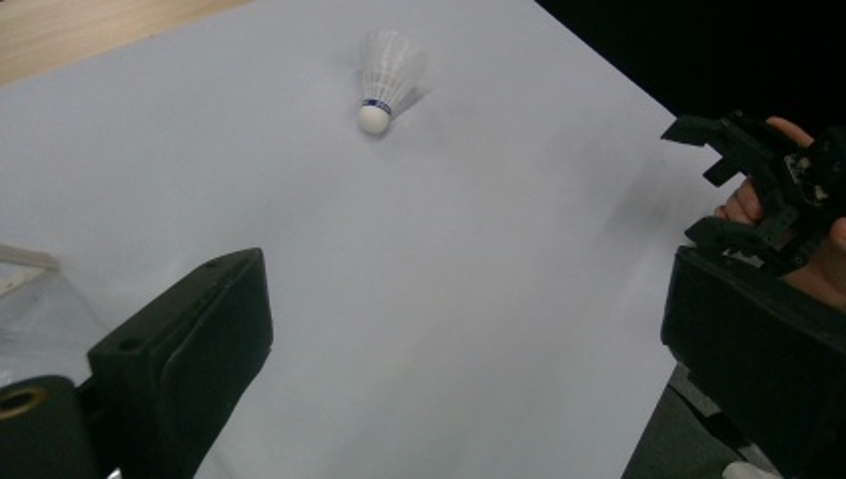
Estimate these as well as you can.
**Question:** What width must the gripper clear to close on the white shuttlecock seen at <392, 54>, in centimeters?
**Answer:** Roughly 4.6 centimeters.

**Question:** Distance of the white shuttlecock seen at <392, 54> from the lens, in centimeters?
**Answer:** Roughly 36.0 centimeters.

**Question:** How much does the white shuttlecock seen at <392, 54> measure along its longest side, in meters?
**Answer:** Roughly 0.067 meters.

